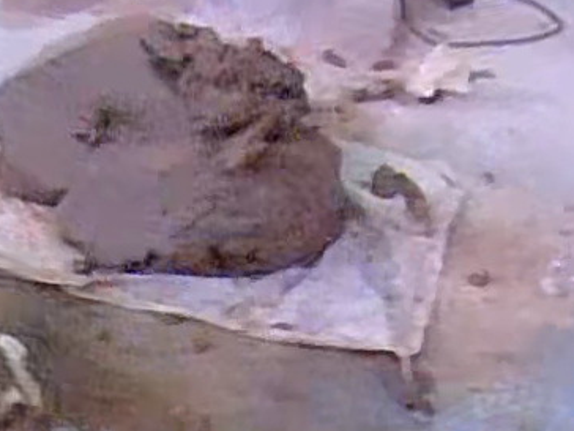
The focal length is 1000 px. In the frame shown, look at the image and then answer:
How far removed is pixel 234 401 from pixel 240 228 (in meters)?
0.20

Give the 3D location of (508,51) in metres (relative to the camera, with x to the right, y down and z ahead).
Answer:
(0.356, -0.265, 1.698)

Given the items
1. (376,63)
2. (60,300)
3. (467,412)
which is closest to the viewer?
(467,412)

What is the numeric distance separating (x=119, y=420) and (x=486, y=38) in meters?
1.16

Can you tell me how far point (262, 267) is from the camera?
961 millimetres

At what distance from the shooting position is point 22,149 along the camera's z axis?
1.09 m

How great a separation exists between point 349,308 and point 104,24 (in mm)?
1032

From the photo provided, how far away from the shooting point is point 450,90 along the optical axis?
1.47 meters

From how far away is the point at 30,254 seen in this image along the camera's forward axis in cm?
95.8

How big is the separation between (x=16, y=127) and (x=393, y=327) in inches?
19.39

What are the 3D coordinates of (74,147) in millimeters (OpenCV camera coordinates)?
(-222, -72, 1037)

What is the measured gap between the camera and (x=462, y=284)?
99.3cm

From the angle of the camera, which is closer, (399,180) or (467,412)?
(467,412)

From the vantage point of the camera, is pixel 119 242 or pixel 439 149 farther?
pixel 439 149

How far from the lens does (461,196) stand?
1.17 m

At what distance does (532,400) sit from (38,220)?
507 millimetres

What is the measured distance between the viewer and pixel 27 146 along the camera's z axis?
1.08 metres

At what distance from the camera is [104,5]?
1773mm

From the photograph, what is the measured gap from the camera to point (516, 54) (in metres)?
1.69

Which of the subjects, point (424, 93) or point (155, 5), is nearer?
point (424, 93)

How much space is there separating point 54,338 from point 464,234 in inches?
17.87

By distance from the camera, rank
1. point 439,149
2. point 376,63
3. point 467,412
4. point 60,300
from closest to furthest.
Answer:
point 467,412 → point 60,300 → point 439,149 → point 376,63

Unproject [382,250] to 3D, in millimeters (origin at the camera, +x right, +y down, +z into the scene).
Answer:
(93, 35, 1015)
